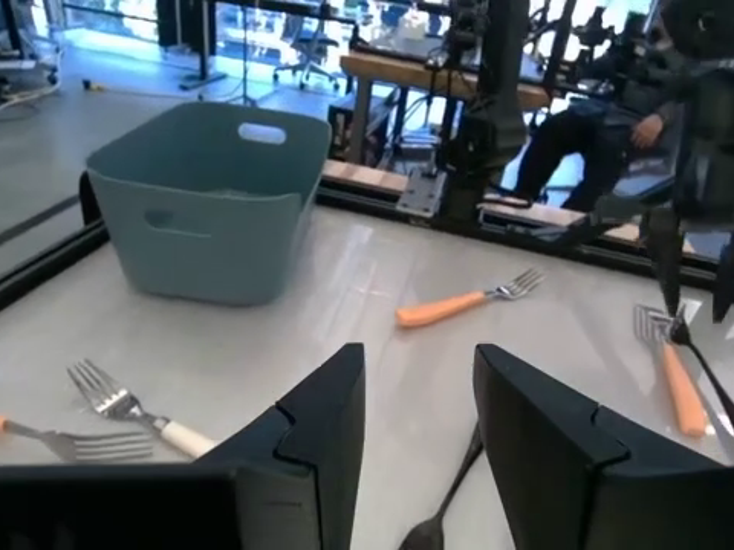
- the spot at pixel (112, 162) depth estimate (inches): 17.8
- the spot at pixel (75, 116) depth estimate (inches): 120.6
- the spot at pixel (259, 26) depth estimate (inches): 147.2
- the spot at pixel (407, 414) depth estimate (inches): 15.6
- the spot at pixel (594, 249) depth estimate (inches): 26.0
